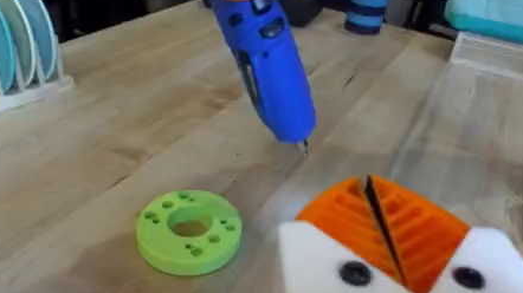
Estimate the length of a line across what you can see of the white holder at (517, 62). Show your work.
Physical size ≈ 5.5 cm
Edge pixels: (507, 76), (514, 44)
Size in the image = √((514 − 507)² + (76 − 44)²) = 33 px
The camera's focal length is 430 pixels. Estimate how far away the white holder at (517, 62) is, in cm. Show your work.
Depth = focal length × physical size / size in the image = 430 × 5.5 / 33 = 71.7 cm
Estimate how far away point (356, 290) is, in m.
0.108
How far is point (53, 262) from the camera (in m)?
0.343
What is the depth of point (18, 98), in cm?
51.8
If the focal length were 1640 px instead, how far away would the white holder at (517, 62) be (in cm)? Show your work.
Depth = focal length × physical size / size in the image = 1640 × 5.5 / 33 = 273.3 cm
